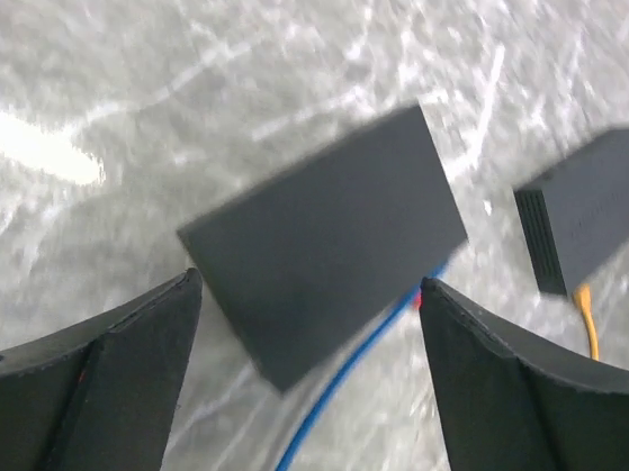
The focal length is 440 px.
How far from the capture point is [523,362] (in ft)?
0.26

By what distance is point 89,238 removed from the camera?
202 millimetres

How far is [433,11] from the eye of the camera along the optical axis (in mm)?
301

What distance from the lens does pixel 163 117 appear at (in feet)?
0.71

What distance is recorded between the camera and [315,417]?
0.26m

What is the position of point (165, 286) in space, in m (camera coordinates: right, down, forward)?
(-0.044, 0.015, 0.131)

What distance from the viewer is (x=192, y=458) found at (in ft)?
0.76

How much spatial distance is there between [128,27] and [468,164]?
0.24m

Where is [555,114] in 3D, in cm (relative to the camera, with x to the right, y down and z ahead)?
(21.1, -10.7, 37.6)

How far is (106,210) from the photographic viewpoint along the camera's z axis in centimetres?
20.6

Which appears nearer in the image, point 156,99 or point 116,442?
point 116,442

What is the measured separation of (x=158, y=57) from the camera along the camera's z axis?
0.700 ft

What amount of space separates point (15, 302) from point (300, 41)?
7.66 inches

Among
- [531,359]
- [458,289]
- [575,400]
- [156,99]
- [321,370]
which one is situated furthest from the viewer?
[458,289]

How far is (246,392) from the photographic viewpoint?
24.4 centimetres

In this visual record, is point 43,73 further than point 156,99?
No

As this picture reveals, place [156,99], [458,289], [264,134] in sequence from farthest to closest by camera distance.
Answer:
[458,289] → [264,134] → [156,99]

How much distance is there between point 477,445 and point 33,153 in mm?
200

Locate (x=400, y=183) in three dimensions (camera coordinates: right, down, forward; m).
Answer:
(0.051, -0.031, 0.259)

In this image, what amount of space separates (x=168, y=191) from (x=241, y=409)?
12.4 cm

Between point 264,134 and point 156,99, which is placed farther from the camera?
point 264,134

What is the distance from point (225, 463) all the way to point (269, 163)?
16.5 cm
